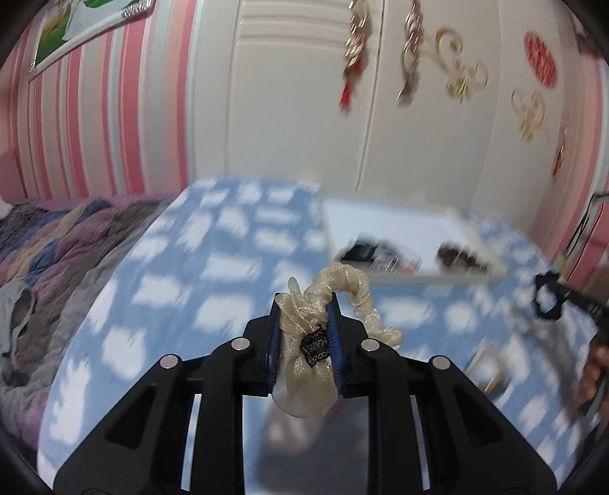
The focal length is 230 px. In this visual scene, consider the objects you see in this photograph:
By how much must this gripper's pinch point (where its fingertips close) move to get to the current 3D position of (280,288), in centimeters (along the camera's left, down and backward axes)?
(2.7, 1.8, -13.5)

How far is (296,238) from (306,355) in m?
0.265

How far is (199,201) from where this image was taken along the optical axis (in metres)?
0.415

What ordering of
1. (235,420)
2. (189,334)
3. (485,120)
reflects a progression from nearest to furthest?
(235,420)
(189,334)
(485,120)

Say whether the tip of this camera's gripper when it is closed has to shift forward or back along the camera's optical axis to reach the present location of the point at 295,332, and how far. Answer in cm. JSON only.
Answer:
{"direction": "back", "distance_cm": 3.0}

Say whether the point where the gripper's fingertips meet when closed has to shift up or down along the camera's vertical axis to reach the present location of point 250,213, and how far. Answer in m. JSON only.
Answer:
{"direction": "up", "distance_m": 0.087}

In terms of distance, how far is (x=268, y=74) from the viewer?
405 millimetres

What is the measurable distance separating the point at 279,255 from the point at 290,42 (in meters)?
0.446

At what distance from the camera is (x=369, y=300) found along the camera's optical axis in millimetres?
135

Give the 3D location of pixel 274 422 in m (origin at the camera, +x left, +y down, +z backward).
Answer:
(0.023, 0.138, -0.141)

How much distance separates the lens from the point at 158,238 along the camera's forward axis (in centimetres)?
30.6

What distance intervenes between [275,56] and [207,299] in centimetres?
48.2

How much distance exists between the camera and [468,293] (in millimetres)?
295

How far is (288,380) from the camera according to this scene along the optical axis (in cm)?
9.1

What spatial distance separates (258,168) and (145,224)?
517 mm

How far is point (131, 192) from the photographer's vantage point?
3.638 ft

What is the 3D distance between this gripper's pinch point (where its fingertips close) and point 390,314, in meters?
0.165

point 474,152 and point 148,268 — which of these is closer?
point 148,268

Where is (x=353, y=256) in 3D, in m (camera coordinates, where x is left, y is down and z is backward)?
(-0.061, 0.017, -0.284)

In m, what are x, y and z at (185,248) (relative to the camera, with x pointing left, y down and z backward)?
(0.166, 0.007, -0.300)

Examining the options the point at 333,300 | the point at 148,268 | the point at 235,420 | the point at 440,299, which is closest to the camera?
the point at 235,420

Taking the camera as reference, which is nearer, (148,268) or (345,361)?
(345,361)

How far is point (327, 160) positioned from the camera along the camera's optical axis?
0.521m

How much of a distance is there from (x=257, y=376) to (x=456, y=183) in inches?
27.62

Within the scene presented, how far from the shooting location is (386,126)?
0.472 meters

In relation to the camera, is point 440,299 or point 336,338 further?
point 440,299

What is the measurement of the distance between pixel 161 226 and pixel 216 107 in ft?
0.972
